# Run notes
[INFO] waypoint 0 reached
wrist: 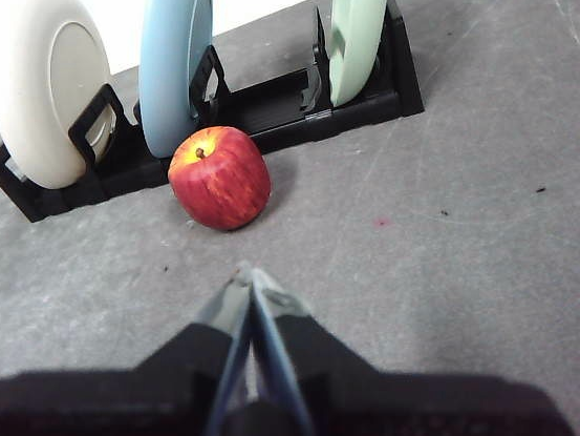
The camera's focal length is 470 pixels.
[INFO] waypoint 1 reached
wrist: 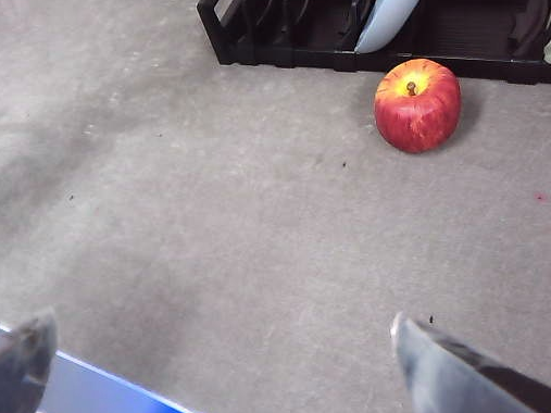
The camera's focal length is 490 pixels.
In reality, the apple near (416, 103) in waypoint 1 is 7.1 centimeters wide.
